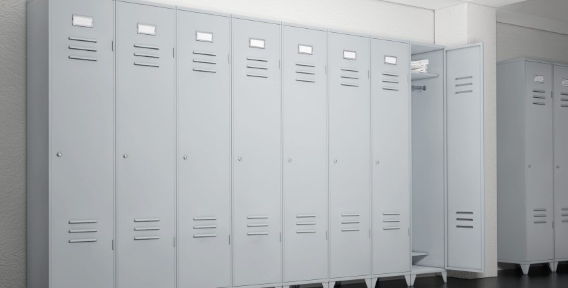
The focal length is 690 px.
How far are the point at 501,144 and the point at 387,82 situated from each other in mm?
2271

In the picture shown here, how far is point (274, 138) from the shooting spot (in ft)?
20.3

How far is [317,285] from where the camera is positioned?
695 centimetres

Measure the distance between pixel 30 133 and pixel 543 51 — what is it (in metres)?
6.94

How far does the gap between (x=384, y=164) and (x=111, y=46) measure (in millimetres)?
3003

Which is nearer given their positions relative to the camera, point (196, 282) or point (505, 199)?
point (196, 282)

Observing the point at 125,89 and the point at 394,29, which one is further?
the point at 394,29

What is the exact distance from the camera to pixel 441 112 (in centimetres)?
750

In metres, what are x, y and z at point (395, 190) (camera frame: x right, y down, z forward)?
(1.14, 0.47, 7.02)

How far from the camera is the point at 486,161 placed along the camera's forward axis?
25.3 feet

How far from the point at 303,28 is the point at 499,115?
130 inches

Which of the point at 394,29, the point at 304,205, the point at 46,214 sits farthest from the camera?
the point at 394,29

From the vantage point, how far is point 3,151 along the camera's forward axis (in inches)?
212

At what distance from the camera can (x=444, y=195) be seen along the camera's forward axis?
24.4 feet

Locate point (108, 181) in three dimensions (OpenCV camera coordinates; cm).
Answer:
(-135, 29, 529)

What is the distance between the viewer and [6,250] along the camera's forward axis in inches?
211

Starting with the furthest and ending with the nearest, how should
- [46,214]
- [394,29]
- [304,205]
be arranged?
[394,29] → [304,205] → [46,214]

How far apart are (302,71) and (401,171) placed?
1565 millimetres

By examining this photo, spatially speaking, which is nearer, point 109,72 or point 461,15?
point 109,72

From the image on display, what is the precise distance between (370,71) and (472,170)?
1573 millimetres

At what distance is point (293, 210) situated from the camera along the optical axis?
6293 mm

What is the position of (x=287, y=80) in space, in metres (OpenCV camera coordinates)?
(0.03, -0.58, 6.29)

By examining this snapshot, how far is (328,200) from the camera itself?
21.4 feet
